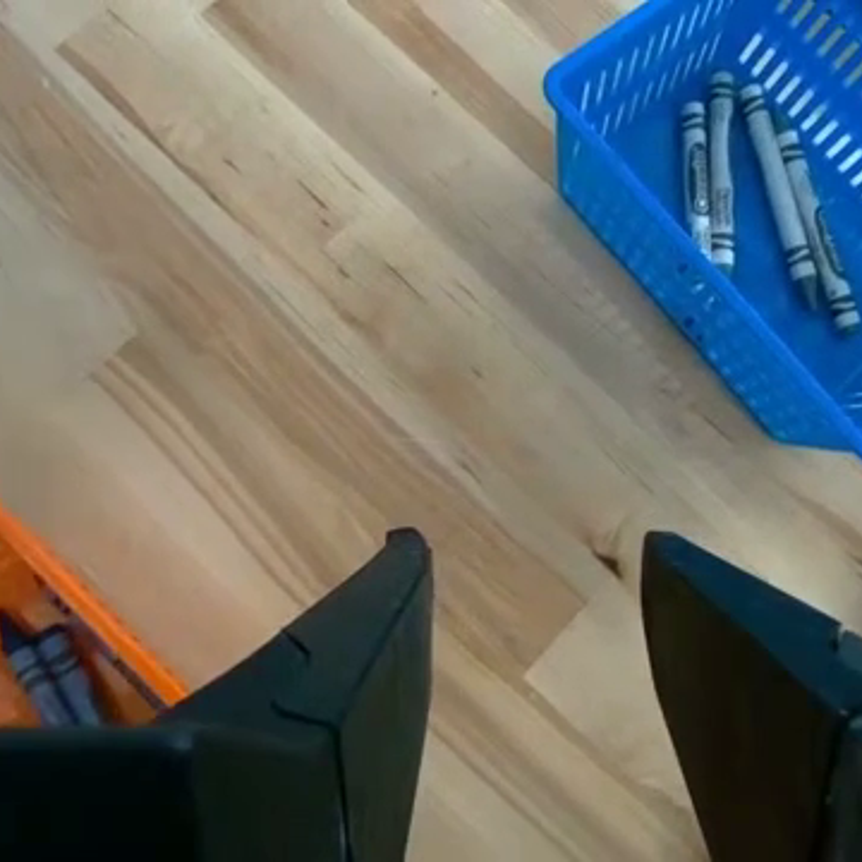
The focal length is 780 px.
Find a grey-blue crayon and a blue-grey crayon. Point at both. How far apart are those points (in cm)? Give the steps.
Grey-blue crayon: pixel (753, 99), depth: about 28.9 cm
Blue-grey crayon: pixel (56, 642), depth: about 22.8 cm
Offset in the image plane: about 29.4 cm
Depth offset = 28.9 - 22.8 = 6.1 cm
Distance = sqrt(offset in the image plane^2 + depth offset^2) = sqrt(29.4^2 + 6.1^2) = 30.0 cm
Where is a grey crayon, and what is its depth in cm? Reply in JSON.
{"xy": [827, 255], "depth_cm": 28.0}
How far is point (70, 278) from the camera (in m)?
0.256
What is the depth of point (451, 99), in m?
0.285
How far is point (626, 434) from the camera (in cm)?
27.0
